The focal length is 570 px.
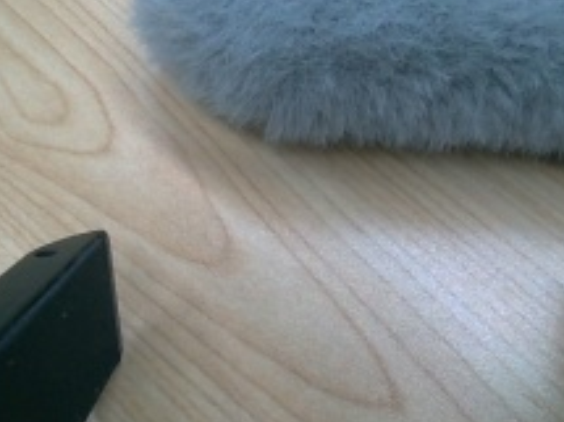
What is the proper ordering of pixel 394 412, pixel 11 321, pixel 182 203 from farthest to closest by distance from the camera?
pixel 182 203
pixel 394 412
pixel 11 321

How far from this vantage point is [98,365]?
0.08 m

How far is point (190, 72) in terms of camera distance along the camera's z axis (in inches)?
4.57

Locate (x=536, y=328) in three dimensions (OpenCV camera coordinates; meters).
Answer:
(0.045, 0.021, 0.099)

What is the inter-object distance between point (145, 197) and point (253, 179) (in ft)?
0.07

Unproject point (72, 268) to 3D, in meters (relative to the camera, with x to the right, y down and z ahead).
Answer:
(-0.027, 0.007, 0.075)

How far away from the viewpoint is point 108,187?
4.61 inches

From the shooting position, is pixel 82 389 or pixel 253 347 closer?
pixel 82 389

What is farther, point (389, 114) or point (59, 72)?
point (59, 72)

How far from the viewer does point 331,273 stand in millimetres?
106

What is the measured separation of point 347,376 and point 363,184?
1.51 inches

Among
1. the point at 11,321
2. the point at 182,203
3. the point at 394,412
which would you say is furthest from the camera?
the point at 182,203

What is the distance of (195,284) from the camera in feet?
0.35

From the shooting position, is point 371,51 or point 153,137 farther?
point 153,137

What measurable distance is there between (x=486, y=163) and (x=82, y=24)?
0.10 metres

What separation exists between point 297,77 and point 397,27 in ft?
0.07

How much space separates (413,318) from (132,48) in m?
0.09

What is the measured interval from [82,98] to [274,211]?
0.05m

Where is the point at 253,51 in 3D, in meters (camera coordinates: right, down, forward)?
(-0.005, -0.029, 0.105)

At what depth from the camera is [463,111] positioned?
0.11m

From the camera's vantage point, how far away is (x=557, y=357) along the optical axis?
9.6cm

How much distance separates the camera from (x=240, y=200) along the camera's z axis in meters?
0.11

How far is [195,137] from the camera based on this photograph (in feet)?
0.40
